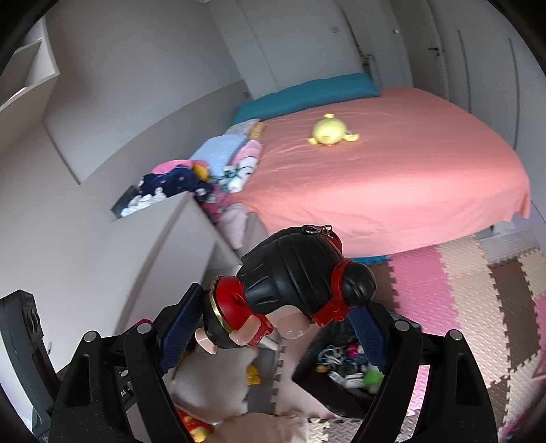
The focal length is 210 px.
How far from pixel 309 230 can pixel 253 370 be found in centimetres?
92.1

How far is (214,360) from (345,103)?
1.944 metres

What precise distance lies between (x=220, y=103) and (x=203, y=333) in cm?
205.1

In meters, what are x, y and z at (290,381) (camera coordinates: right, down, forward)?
(0.075, 0.641, 0.719)

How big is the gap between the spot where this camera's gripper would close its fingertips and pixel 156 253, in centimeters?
35.7

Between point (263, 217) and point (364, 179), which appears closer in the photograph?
point (364, 179)

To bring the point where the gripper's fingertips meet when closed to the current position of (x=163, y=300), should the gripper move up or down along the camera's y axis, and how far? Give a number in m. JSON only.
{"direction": "down", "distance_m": 0.111}

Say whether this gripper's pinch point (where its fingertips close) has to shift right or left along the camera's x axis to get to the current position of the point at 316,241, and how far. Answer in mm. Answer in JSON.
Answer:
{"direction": "right", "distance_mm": 20}

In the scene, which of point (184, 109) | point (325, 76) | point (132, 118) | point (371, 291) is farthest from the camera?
point (325, 76)

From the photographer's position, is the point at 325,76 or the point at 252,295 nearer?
the point at 252,295

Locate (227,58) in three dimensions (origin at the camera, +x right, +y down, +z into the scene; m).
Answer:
(-0.550, -2.111, 1.862)

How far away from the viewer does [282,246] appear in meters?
0.096

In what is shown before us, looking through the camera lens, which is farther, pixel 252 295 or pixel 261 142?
pixel 261 142

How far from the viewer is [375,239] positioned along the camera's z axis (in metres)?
0.855

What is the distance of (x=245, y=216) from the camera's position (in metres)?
0.843

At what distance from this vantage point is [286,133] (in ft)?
4.276

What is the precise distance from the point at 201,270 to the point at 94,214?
0.558 meters

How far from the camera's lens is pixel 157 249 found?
394 millimetres

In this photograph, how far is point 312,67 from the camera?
81.43 inches

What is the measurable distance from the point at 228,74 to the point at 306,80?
3.415 feet

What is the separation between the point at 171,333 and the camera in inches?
2.89

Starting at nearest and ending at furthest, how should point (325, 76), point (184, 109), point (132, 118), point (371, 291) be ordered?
point (371, 291) < point (132, 118) < point (184, 109) < point (325, 76)

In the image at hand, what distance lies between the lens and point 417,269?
2.706 feet

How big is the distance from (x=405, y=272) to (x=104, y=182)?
1.425 metres

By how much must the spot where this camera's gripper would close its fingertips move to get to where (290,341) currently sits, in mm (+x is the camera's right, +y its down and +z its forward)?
(81, 471, 730)

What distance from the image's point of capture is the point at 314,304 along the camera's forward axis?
0.087 metres

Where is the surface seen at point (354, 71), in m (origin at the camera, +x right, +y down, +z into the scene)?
(1.084, -2.130, 2.039)
